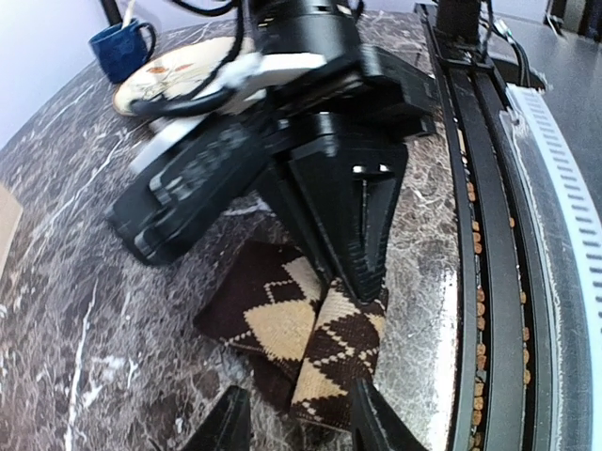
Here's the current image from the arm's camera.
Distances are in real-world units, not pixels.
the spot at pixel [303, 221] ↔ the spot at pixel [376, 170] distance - 3.9 centimetres
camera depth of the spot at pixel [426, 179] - 22.0 centimetres
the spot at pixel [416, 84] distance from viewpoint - 11.4 centimetres
